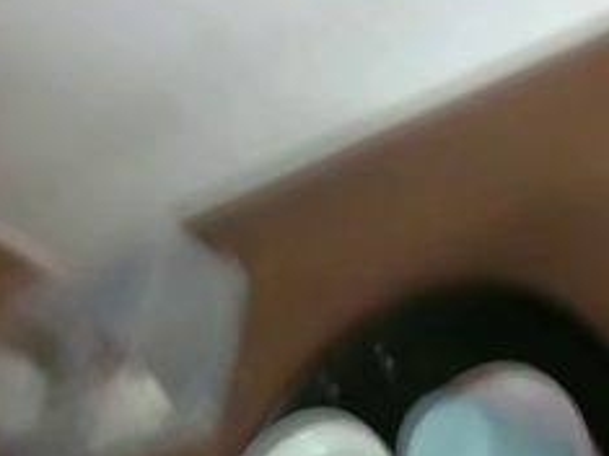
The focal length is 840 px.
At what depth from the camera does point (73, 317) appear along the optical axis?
1021 mm

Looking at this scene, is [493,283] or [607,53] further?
[607,53]

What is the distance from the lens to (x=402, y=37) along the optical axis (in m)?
0.703

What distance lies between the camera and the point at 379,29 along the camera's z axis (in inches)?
27.58

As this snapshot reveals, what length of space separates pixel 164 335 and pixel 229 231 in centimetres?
12.8

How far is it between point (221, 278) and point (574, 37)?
41.1 centimetres

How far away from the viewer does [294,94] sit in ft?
2.593

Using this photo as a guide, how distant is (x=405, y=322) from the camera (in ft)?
2.062

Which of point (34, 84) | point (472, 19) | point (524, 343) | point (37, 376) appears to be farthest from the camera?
point (37, 376)

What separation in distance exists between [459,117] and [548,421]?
1.142ft

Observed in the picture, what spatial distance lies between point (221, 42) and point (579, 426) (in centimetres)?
46.9

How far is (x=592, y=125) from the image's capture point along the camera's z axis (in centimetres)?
60.3

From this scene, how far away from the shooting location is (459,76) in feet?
2.377

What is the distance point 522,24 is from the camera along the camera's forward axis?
26.03 inches

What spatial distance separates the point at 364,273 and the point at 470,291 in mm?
140

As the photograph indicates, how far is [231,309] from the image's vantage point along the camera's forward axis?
32.20 inches

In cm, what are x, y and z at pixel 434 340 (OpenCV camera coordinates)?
(9.5, 8.2, 60.1)

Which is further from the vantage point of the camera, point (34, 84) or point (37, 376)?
point (37, 376)

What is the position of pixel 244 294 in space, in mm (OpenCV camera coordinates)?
(-55, 66, 826)

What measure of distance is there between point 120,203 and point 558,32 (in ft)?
1.814

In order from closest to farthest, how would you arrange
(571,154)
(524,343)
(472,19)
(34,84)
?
1. (524,343)
2. (571,154)
3. (472,19)
4. (34,84)

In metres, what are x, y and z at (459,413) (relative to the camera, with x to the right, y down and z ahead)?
(0.082, 0.098, 0.431)

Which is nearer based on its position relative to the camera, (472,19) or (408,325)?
(408,325)
